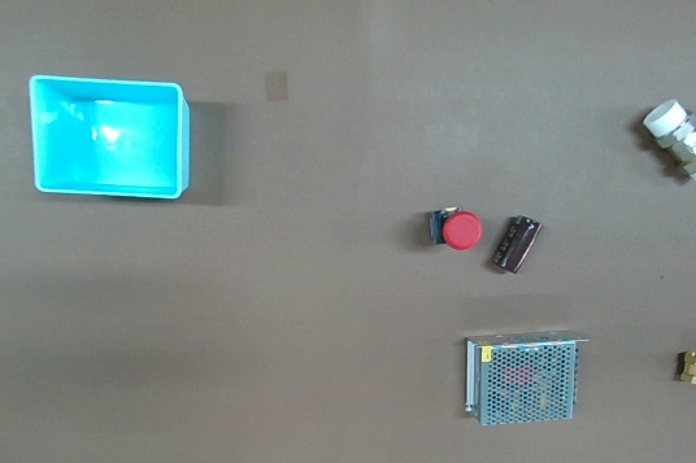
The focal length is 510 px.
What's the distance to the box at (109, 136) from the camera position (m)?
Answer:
Its depth is about 0.548 m.
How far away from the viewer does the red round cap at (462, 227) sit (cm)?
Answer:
Around 50.1 cm.
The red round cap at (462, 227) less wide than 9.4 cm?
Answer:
yes
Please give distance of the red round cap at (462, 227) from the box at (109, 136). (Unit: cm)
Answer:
Close to 38.8 cm.
